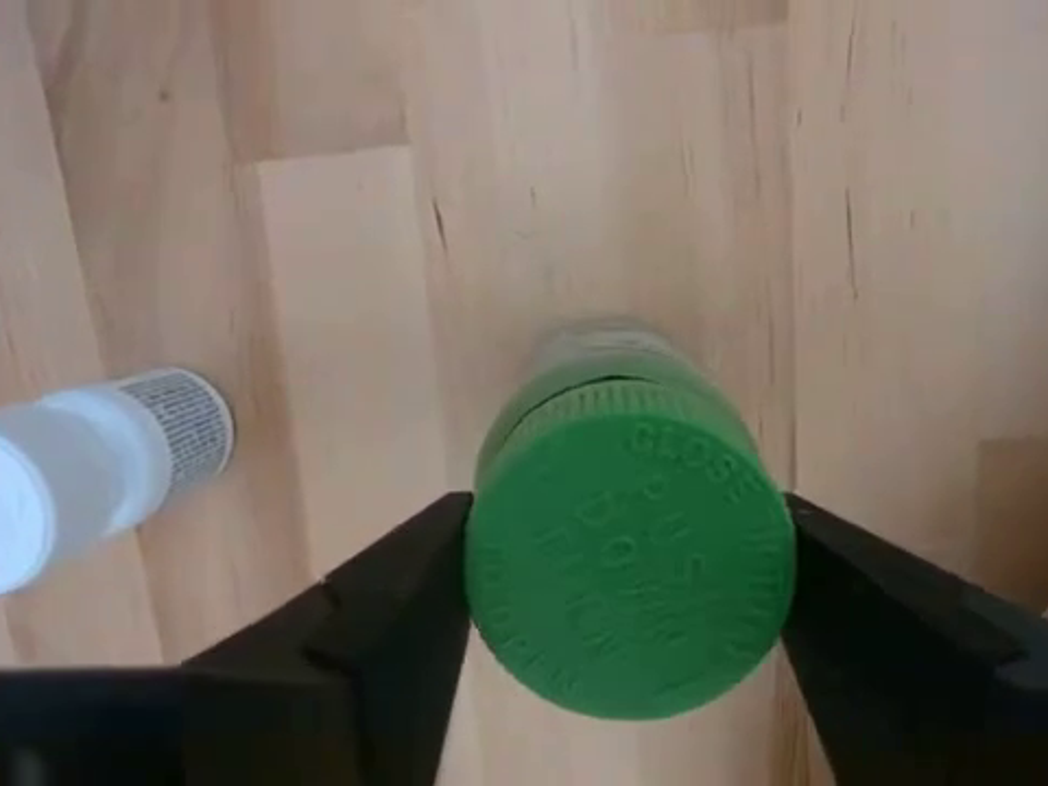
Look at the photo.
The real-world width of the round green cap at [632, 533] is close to 4.0 centimetres.
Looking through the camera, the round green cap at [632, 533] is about 8.6 centimetres away.
